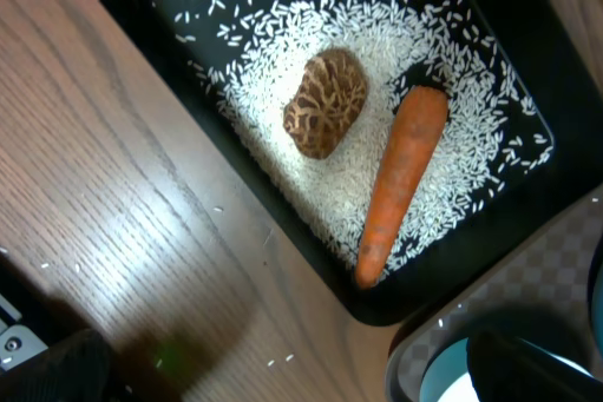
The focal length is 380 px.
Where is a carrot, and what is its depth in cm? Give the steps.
Pixel: (423, 111)
Edges: (359, 284), (432, 89)
Size in the image = sqrt((432 - 359)**2 + (284 - 89)**2) = 208 px
True size ~ 12.9 cm
Distance from the camera = focal length * true size / size in the image = 380 * 12.9 / 208 = 23.6 cm
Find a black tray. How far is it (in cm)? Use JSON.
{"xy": [523, 22], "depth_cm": 21.4}
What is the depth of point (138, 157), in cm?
25.0
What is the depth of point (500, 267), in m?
0.269
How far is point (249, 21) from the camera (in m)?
0.231
